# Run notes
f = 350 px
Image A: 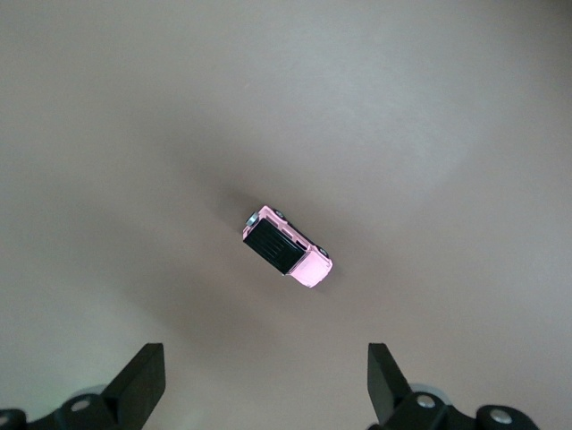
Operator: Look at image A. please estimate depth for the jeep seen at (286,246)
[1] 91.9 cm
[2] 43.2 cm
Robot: [2]
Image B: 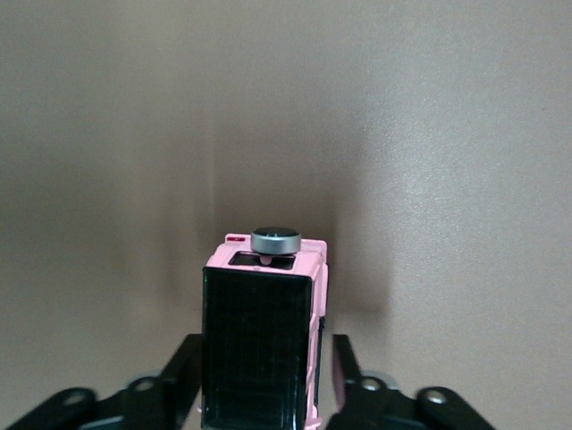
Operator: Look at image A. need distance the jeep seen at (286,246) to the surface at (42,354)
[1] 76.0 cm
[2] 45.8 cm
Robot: [2]
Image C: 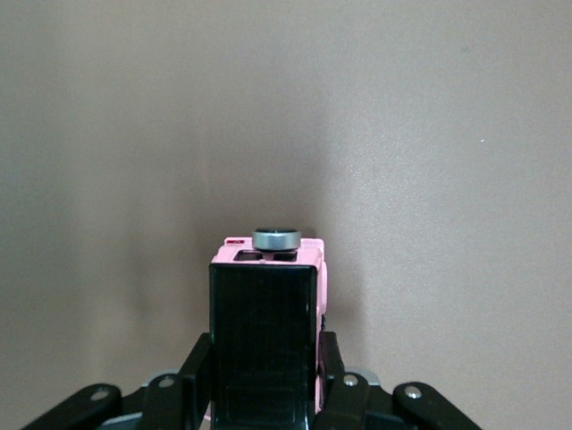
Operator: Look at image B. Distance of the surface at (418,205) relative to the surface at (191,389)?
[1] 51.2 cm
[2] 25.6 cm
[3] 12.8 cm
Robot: [3]
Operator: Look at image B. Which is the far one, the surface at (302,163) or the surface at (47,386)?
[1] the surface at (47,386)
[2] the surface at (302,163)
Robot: [1]
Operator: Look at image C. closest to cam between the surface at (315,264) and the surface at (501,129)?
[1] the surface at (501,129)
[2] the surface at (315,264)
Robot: [2]
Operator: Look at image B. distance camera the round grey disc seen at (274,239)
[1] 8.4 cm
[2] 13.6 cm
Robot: [2]
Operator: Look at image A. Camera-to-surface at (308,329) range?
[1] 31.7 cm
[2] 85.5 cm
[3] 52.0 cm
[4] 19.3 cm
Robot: [3]
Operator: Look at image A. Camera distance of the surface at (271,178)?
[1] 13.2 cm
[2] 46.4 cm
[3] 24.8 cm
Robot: [2]
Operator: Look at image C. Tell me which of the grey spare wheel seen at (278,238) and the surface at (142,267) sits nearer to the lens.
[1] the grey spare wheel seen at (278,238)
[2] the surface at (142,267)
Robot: [1]
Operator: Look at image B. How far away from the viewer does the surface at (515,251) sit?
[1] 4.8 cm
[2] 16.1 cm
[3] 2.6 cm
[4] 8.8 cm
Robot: [2]
